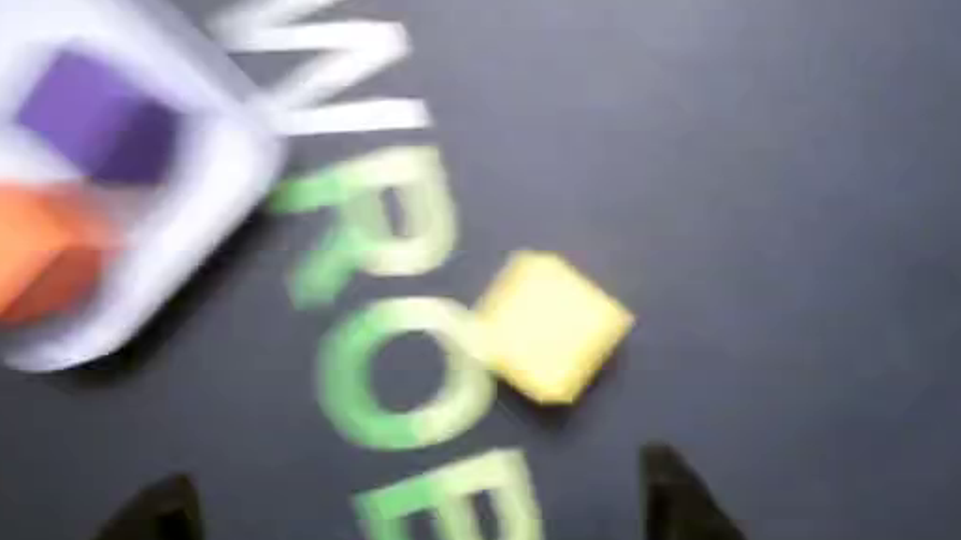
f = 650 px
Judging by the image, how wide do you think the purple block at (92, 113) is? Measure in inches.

Close to 1.0 in.

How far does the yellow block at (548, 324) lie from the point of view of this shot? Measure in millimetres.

It's about 154 mm away.

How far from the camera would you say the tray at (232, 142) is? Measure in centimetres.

It's 18.0 cm away.

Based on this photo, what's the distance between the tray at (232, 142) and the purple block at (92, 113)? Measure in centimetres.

approx 3.2 cm

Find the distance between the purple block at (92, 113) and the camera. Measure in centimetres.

16.1 cm or so.

